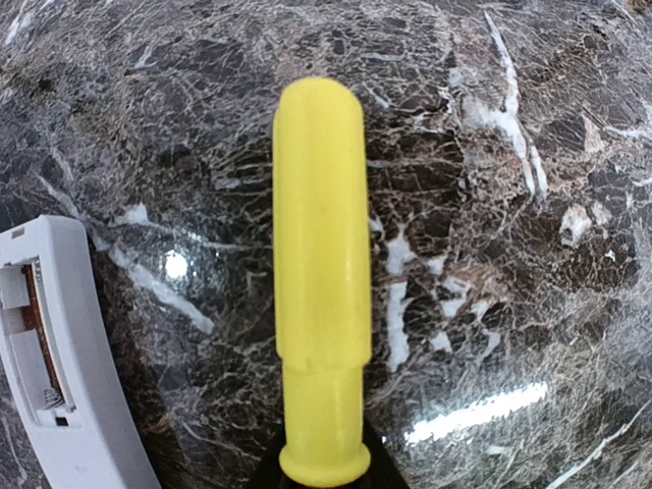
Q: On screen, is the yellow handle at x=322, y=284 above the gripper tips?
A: yes
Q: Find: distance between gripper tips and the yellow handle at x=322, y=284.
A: 0.060 m
